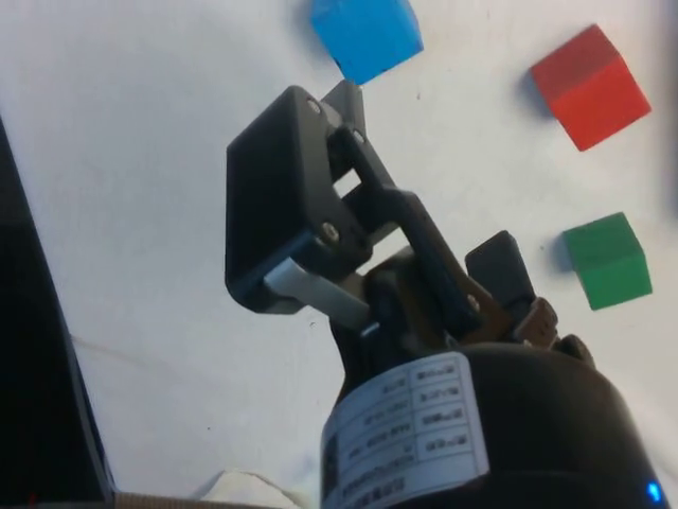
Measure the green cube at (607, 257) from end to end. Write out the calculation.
True span ≈ 6.8 cm
Edges: (595, 220), (622, 301)
Span in the image = sqrt((622 - 595)^2 + (301 - 220)^2) = 85 px
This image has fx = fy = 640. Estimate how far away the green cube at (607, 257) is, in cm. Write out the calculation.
Depth = focal length * true span / span in the image = 640 * 6.8 / 85 = 51.2 cm
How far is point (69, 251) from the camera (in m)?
0.548
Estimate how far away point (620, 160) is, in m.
0.492
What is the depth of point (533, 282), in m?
0.578
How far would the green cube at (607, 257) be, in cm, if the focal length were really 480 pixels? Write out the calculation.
Depth = focal length * true span / span in the image = 480 * 6.8 / 85 = 38.4 cm
